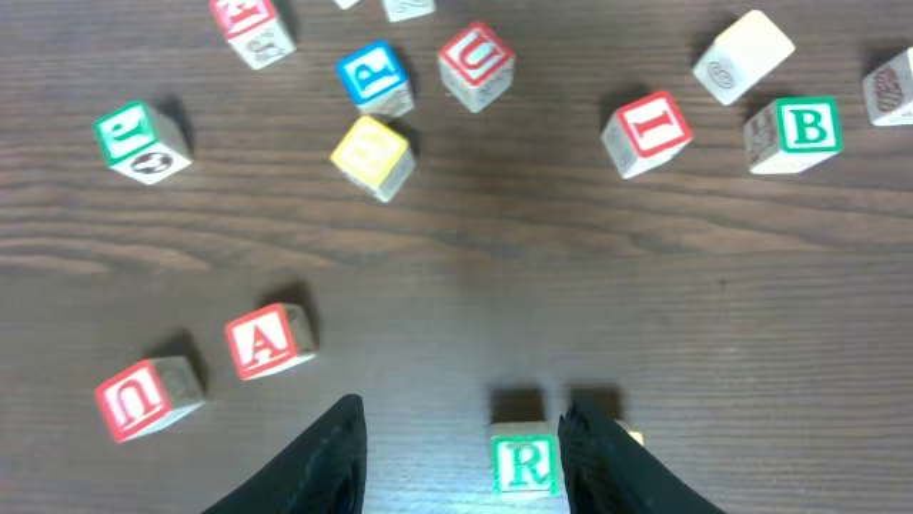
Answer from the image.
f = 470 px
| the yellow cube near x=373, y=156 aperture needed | 0.039m |
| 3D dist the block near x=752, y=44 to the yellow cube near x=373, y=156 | 0.204m |
